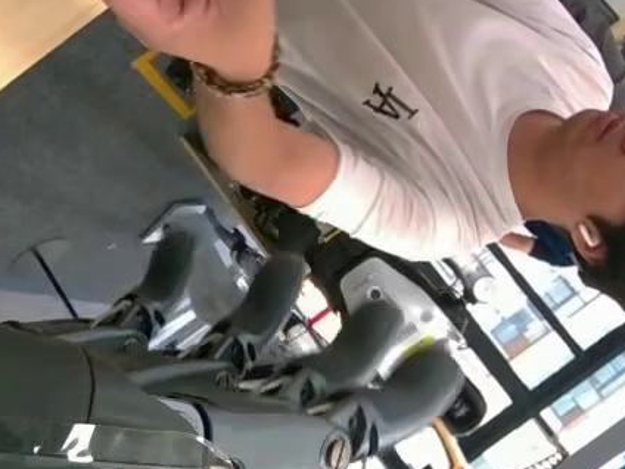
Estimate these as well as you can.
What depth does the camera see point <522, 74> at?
30.3 in, roughly.
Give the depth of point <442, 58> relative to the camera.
It's about 30.0 in away.
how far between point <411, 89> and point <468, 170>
About 4.7 in, straight-line.
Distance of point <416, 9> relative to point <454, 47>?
Straight line: 2.7 in.
